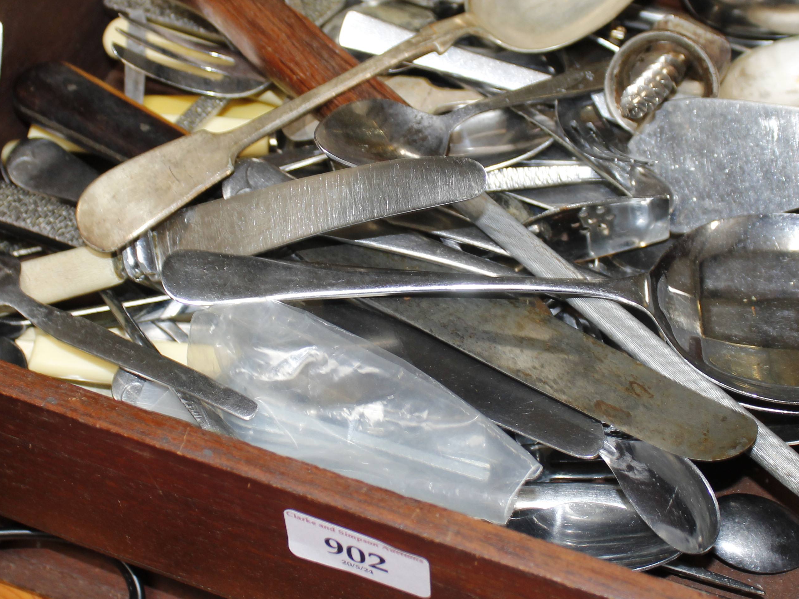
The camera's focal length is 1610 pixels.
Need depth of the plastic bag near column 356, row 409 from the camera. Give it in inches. 18.1 inches
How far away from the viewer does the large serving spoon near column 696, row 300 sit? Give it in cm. 47.5 centimeters
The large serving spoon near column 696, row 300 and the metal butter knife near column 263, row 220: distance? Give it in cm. 12.9 centimeters
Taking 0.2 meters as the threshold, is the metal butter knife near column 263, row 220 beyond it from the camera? yes
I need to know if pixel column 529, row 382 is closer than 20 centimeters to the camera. no
